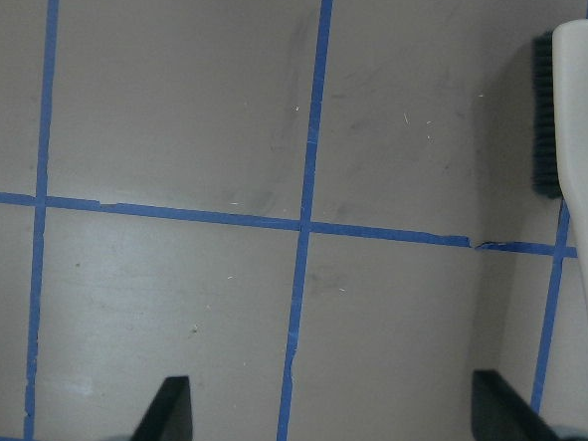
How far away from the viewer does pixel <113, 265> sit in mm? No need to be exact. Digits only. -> 430
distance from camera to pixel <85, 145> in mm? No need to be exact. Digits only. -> 418
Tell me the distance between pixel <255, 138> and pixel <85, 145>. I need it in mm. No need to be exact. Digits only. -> 155
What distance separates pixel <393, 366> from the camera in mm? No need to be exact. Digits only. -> 440
